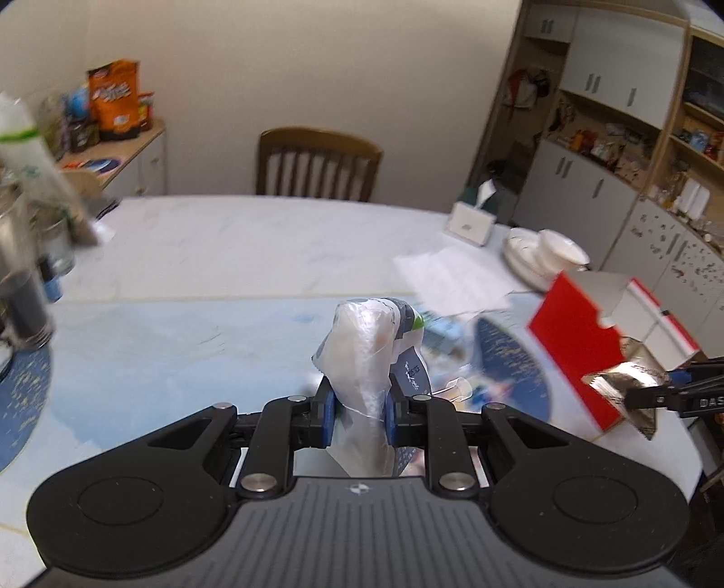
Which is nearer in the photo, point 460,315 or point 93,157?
point 460,315

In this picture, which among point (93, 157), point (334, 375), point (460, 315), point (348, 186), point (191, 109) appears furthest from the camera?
point (348, 186)

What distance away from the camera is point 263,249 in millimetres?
490

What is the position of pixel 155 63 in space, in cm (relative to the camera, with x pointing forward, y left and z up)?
(78.4, 69.3, 81.4)

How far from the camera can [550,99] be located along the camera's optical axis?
7.397 feet

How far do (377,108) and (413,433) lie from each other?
1303 mm

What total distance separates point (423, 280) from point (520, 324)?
6.64 inches

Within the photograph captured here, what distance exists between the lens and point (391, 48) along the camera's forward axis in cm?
99.2

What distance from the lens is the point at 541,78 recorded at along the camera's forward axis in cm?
231.2

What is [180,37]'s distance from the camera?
0.758m

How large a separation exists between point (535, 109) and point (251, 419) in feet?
10.842

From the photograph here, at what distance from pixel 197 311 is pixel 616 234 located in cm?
234.7

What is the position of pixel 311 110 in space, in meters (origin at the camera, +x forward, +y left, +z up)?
(1.089, 0.174, 0.694)

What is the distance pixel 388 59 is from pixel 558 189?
180.3 cm

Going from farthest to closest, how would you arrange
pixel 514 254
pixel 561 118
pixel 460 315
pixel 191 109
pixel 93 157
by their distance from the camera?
pixel 561 118
pixel 191 109
pixel 93 157
pixel 514 254
pixel 460 315

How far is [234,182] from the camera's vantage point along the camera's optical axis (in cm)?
118.2

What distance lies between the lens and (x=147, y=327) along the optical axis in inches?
12.94

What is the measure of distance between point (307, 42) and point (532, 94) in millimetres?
2522

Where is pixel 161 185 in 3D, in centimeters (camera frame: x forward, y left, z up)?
(102.7, 71.2, 41.9)

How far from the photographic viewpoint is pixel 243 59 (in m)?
0.889

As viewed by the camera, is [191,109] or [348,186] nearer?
[191,109]

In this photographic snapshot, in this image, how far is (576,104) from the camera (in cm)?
204.2
